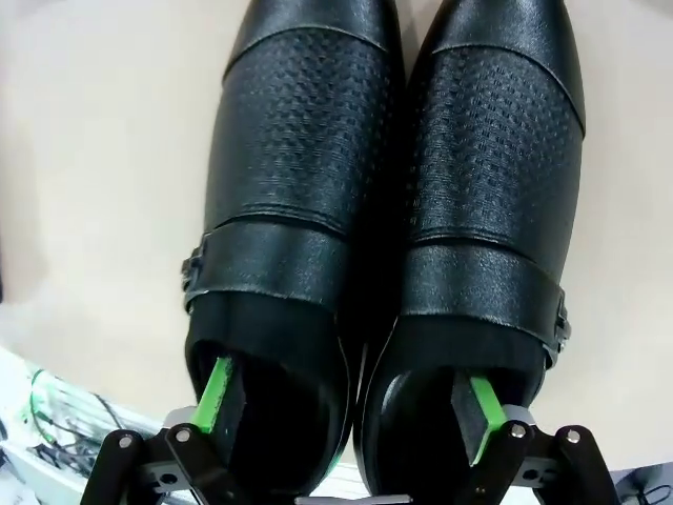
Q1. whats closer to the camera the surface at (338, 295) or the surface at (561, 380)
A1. the surface at (338, 295)

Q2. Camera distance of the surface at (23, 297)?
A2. 0.253 meters

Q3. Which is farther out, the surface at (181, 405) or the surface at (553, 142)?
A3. the surface at (181, 405)

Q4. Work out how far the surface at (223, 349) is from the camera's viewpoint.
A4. 0.108 meters

